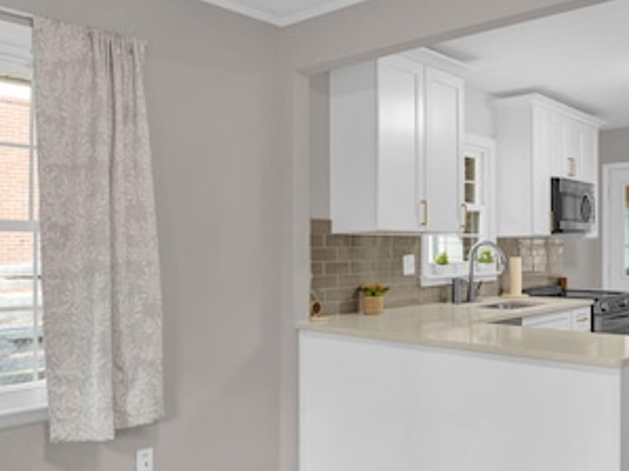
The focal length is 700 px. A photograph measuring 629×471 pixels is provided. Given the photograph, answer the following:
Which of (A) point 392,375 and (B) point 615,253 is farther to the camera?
(B) point 615,253

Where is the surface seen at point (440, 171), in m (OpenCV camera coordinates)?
(0.76, -0.39, 4.34)

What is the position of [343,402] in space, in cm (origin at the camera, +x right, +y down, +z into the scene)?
(13, 81, 338)

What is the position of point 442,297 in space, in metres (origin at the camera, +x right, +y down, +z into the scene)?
(0.88, 0.43, 4.93)

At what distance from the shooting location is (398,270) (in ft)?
14.8

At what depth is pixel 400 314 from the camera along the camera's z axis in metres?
4.05

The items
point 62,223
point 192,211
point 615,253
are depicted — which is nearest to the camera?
point 62,223

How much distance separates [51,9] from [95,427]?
5.40 feet

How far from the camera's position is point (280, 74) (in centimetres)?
360

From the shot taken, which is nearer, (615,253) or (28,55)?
(28,55)

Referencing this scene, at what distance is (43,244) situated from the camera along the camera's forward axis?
8.42 ft

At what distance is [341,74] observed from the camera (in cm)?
395

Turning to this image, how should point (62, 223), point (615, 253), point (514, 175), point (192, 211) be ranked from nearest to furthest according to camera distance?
point (62, 223)
point (192, 211)
point (514, 175)
point (615, 253)

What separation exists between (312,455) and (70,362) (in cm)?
144

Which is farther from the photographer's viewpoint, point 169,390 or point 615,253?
point 615,253

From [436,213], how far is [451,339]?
1.44 m

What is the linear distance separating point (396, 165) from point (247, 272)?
1117 mm

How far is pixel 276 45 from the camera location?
142 inches

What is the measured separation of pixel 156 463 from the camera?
3.00 metres

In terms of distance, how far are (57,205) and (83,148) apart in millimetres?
249

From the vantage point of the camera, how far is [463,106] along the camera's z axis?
4.65m

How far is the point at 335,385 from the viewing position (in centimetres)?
342

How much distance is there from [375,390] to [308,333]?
0.49 m
